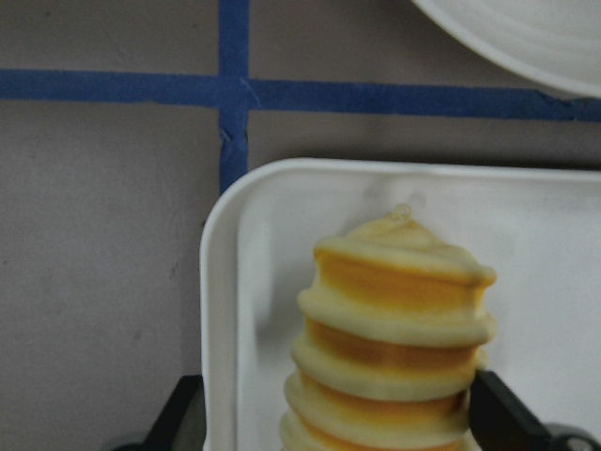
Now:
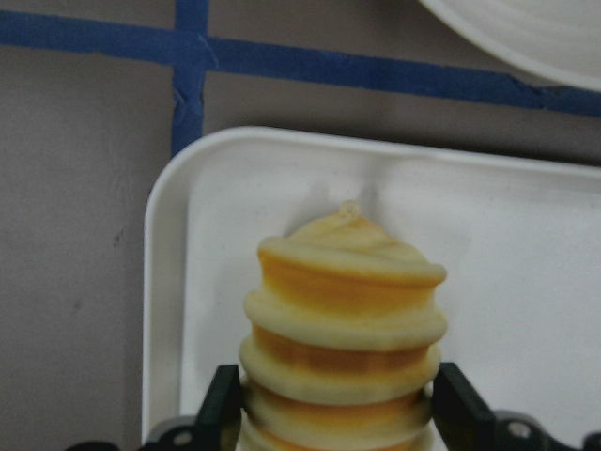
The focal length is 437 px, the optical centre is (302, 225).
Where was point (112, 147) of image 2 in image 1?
[166, 186]
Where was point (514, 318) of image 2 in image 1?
[562, 326]
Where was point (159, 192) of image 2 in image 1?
[212, 225]
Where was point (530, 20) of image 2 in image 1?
[554, 39]
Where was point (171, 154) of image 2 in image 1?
[220, 189]
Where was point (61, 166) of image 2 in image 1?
[120, 207]
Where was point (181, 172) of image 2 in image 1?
[232, 205]
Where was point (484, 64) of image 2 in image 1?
[511, 83]
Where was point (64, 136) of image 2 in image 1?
[122, 179]
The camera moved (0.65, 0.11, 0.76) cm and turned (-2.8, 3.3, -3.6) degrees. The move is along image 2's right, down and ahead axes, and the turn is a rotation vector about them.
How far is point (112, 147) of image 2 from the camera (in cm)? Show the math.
In image 1: (166, 186)
Lens distortion: small
Corrected for the turn = (166, 186) rotated by (2.8, -3.3, 3.6) degrees = (140, 154)
Parallax in x = 140 - 112 = 28 px
Pixels from centre = 140 - 302 = -162 px
Depth = (focal length * move right - pixels from centre * move ahead) / parallax = (437 * 0.65 - (-162) * 0.76) / 28 = (284.05 - (-123.12)) / 28 = 407.17 / 28 = 14.5 cm
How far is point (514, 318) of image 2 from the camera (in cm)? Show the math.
In image 1: (562, 326)
Lens distortion: small
Corrected for the turn = (562, 326) rotated by (2.8, -3.3, 3.6) degrees = (521, 316)
Parallax in x = 521 - 514 = 7 px, too small to triangulate
Depth by eye ≈ 16.3 cm
